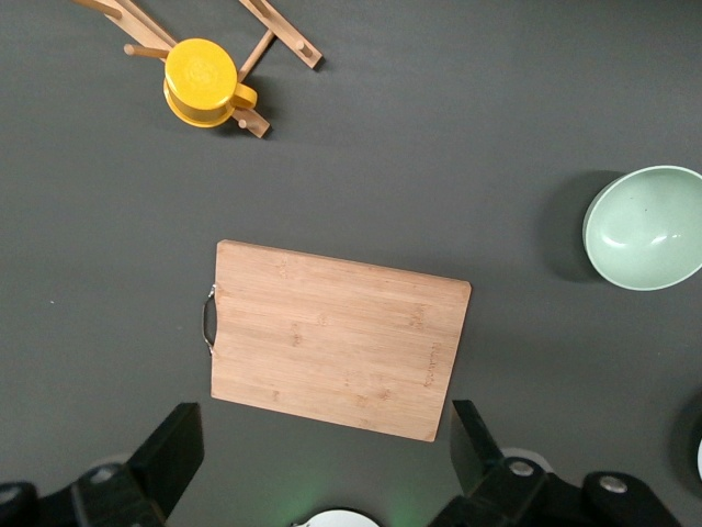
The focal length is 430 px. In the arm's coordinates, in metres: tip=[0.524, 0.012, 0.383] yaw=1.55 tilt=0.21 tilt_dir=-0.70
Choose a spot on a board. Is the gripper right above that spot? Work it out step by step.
Board: at (325, 339)
Spot straight below the gripper: (387, 239)
Gap right in the image ≈ -0.083 m
Gap up in the image ≈ -0.136 m
Image right, in the arm's axes = (cos(yaw), sin(yaw)) = (cos(1.55), sin(1.55)) = (0.021, 1.000)
Image up, in the arm's axes = (-sin(yaw), cos(yaw)) = (-1.000, 0.021)
Move = gap right × image right + gap up × image up = -0.083 × (0.021, 1.000) + (-0.136) × (-1.000, 0.021) = (0.134, -0.086) m
New position = tip + move = (0.524, 0.012) + (0.134, -0.086) = (0.658, -0.074) m
Length of the move = √(0.134² + (-0.086)²) = 0.159 m
Lined up (within 0.02 m)? 0.159 ≥ 0.02, so no
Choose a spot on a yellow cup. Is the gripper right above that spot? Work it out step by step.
Yellow cup: at (203, 92)
Spot straight below the gripper: (387, 239)
Gap right in the image ≈ -0.171 m
Gap up in the image ≈ 0.166 m
Image right, in the arm's axes = (cos(yaw), sin(yaw)) = (cos(1.55), sin(1.55)) = (0.021, 1.000)
Image up, in the arm's axes = (-sin(yaw), cos(yaw)) = (-1.000, 0.021)
Move = gap right × image right + gap up × image up = -0.171 × (0.021, 1.000) + 0.166 × (-1.000, 0.021) = (-0.170, -0.168) m
New position = tip + move = (0.524, 0.012) + (-0.170, -0.168) = (0.354, -0.156) m
Length of the move = √((-0.170)² + (-0.168)²) = 0.239 m
Lined up (within 0.02 m)? 0.239 ≥ 0.02, so no
